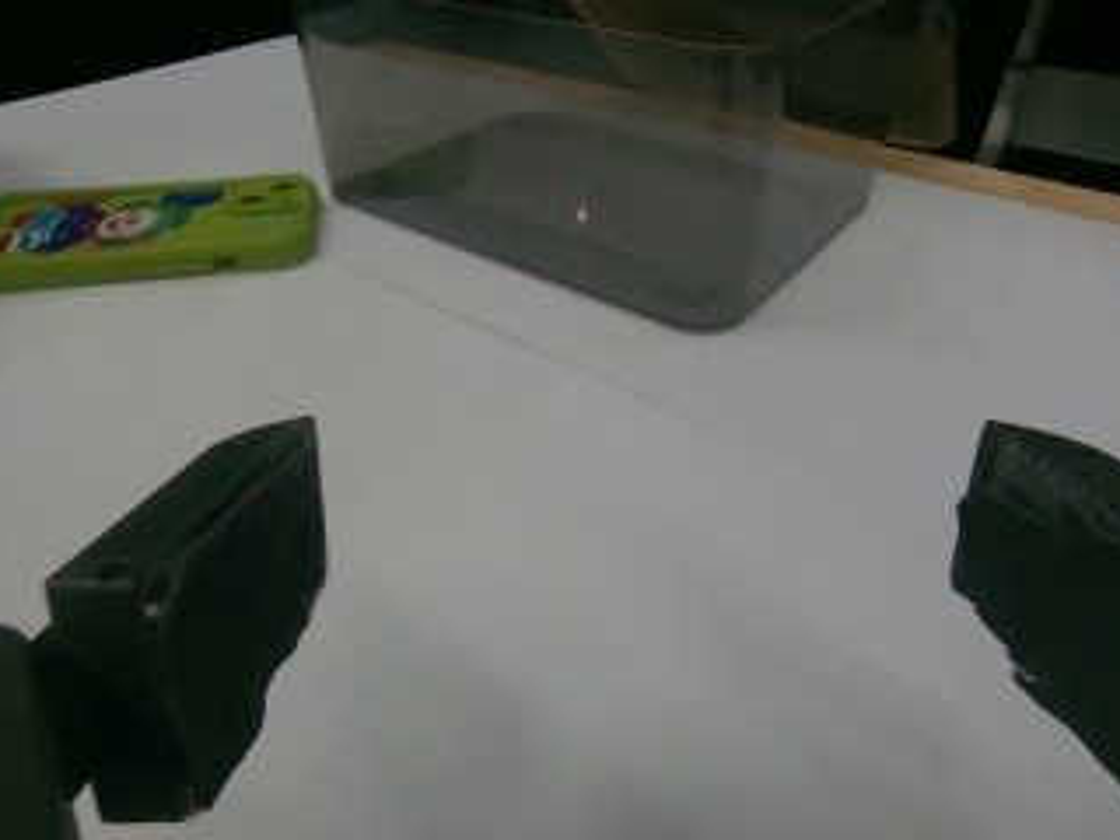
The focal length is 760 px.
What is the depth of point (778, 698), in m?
0.17
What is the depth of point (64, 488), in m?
0.22
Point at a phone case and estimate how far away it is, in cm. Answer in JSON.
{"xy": [138, 232], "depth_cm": 32.5}
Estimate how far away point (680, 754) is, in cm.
15.9
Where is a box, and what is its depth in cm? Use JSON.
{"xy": [551, 131], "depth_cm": 27.3}
